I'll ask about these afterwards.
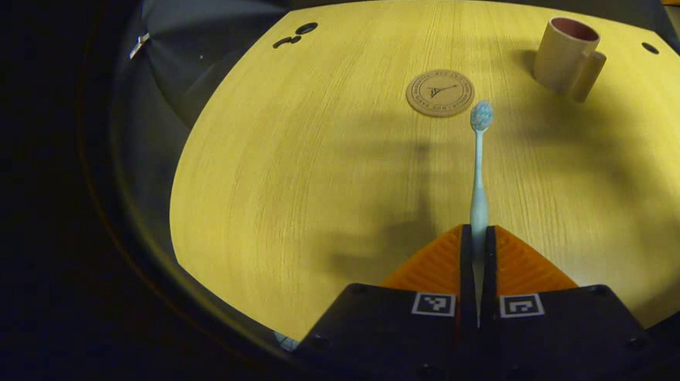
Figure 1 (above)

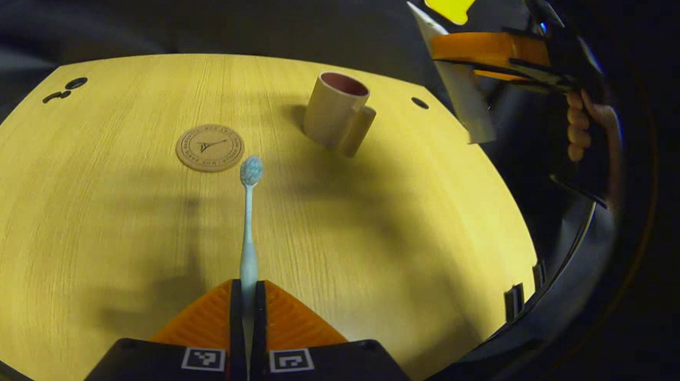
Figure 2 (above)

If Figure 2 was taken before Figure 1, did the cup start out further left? Yes
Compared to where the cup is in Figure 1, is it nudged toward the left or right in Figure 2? Left
